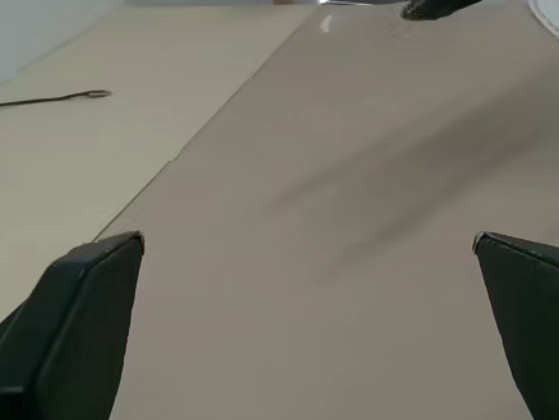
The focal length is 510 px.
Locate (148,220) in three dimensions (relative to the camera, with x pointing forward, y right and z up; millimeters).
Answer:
(439, -114, -9)

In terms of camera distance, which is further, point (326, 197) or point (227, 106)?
point (227, 106)

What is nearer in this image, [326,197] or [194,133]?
[326,197]

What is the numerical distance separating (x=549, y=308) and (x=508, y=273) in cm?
1.5

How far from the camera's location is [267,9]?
2.748 ft

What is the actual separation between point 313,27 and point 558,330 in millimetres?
743

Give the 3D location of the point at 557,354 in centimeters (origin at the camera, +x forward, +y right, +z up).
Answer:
(7.8, 4.3, -2.2)

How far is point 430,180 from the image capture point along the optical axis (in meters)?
0.428

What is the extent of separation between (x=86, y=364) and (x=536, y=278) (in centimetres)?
7.2

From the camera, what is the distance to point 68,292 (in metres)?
0.070

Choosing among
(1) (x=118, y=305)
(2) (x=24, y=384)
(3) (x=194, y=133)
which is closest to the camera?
(2) (x=24, y=384)

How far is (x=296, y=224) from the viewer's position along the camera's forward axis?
0.401 m

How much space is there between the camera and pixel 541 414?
82mm

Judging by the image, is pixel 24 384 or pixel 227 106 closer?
pixel 24 384

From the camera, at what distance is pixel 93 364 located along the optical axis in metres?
0.072

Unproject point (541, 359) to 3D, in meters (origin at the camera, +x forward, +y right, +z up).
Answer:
(0.082, 0.042, -0.024)

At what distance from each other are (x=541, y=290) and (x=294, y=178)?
1.237ft

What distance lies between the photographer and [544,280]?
82 millimetres

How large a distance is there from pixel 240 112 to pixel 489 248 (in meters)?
0.507

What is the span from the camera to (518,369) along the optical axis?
9.0 cm

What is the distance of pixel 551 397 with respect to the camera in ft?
0.259

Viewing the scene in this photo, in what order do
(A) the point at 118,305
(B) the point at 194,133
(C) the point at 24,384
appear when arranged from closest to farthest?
(C) the point at 24,384 < (A) the point at 118,305 < (B) the point at 194,133

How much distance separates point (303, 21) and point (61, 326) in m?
0.774
